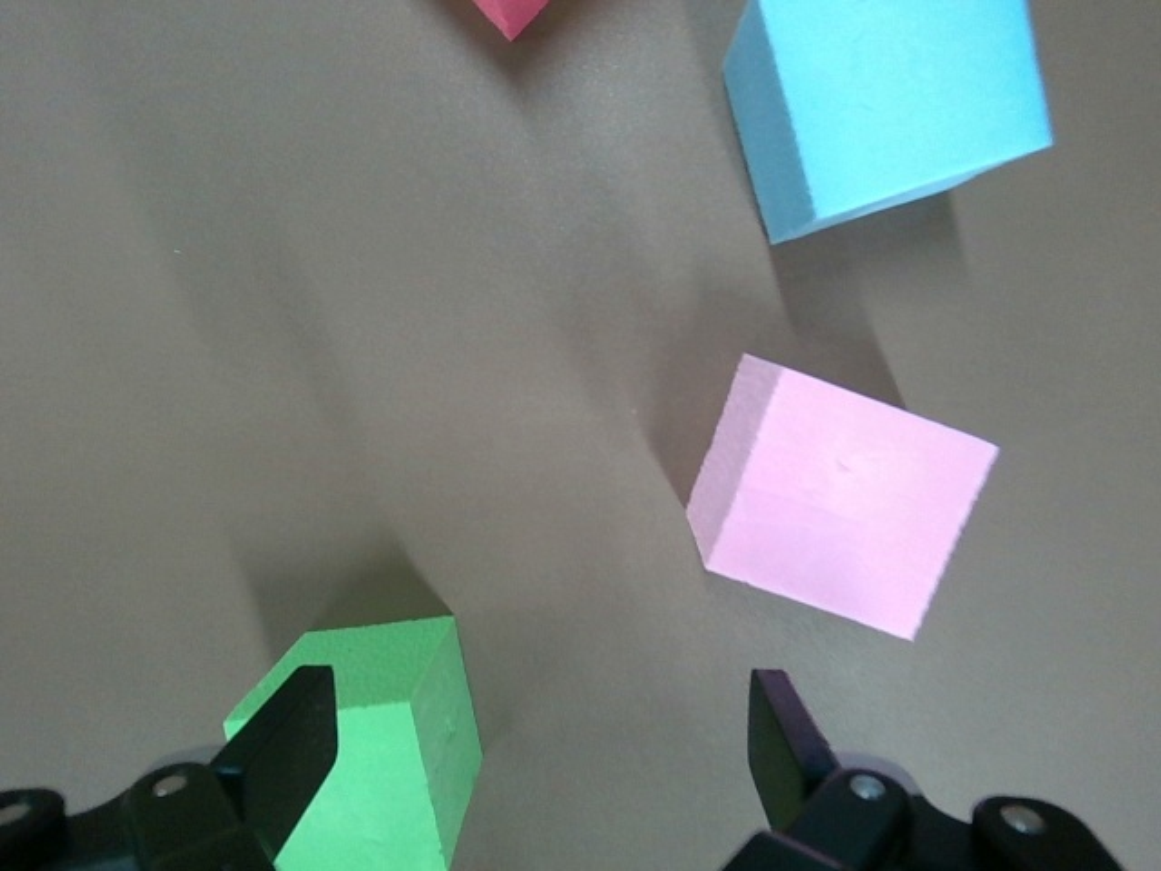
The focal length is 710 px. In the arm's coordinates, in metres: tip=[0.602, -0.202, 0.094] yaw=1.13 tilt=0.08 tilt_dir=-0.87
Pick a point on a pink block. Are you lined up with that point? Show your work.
Pink block: pixel (831, 499)
Going straight down, the gripper lands at: (567, 568)
Gap right in the image ~ 0.077 m
Gap up in the image ~ 0.041 m
Image right, in the arm's axes = (cos(yaw), sin(yaw)) = (cos(1.13), sin(1.13)) = (0.427, 0.904)
Image up, in the arm's axes = (-sin(yaw), cos(yaw)) = (-0.904, 0.427)
Move = gap right * image right + gap up * image up = 0.077 * (0.427, 0.904) + 0.041 * (-0.904, 0.427) = (-0.004, 0.087) m
Goal = tip + move = (0.602, -0.202) + (-0.004, 0.087) = (0.598, -0.115) m
Length of the move = sqrt((-0.004)**2 + 0.087**2) = 0.087 m
Lined up (within 0.02 m)? 0.087 >= 0.02, so no
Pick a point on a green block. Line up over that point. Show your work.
Green block: pixel (389, 808)
Going straight down, the gripper lands at: (567, 568)
Gap right in the image ~ -0.054 m
Gap up in the image ~ -0.057 m
Image right, in the arm's axes = (cos(yaw), sin(yaw)) = (cos(1.13), sin(1.13)) = (0.427, 0.904)
Image up, in the arm's axes = (-sin(yaw), cos(yaw)) = (-0.904, 0.427)
Move = gap right * image right + gap up * image up = -0.054 * (0.427, 0.904) + (-0.057) * (-0.904, 0.427) = (0.028, -0.073) m
Goal = tip + move = (0.602, -0.202) + (0.028, -0.073) = (0.630, -0.275) m
Length of the move = sqrt(0.028**2 + (-0.073)**2) = 0.078 m
Lined up already (within 0.02 m)? 0.078 >= 0.02, so no
